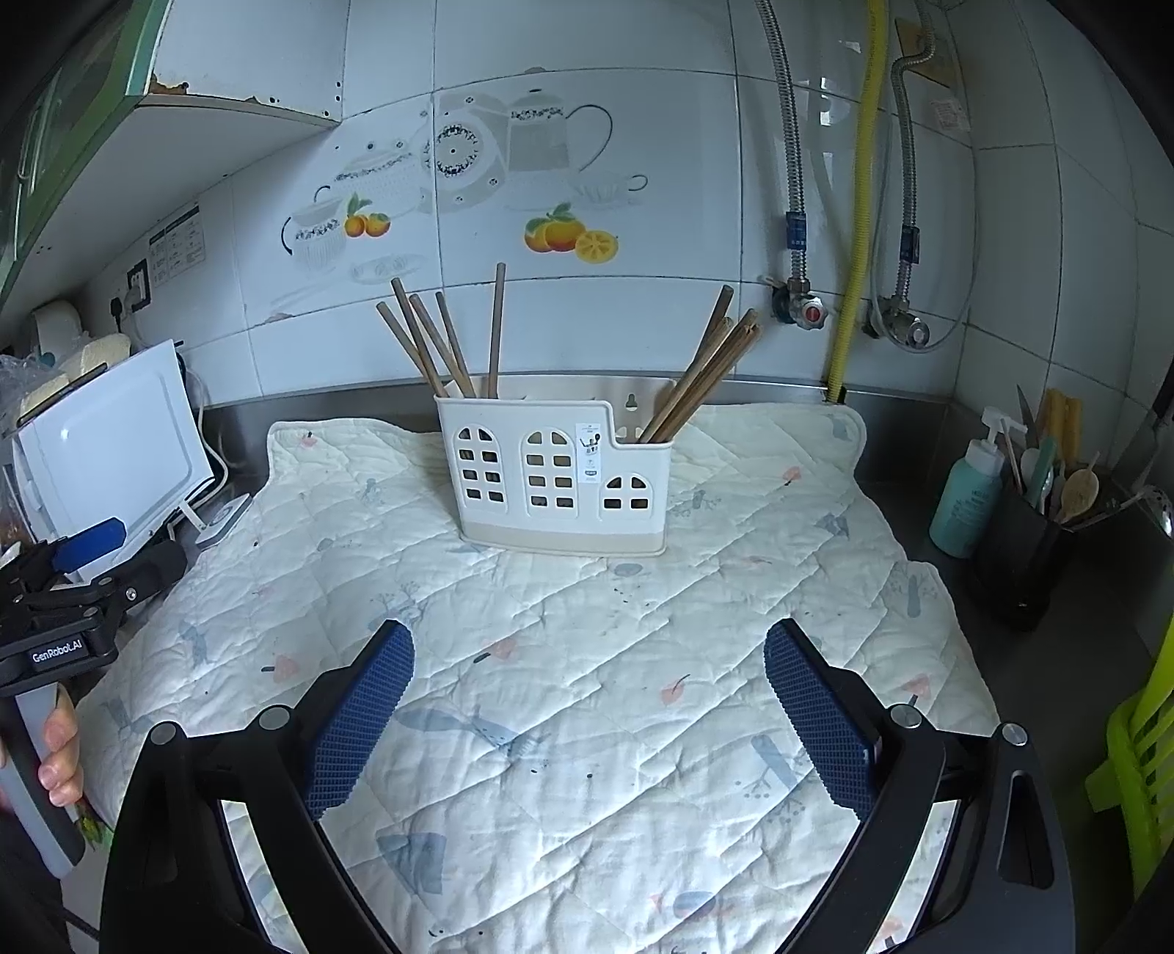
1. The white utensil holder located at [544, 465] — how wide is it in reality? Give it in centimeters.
18.7 centimeters
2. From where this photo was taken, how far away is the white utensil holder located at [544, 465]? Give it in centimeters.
36.0 centimeters
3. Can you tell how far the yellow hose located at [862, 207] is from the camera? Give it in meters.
0.322 meters
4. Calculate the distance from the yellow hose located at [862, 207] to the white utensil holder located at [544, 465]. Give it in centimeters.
41.5 centimeters
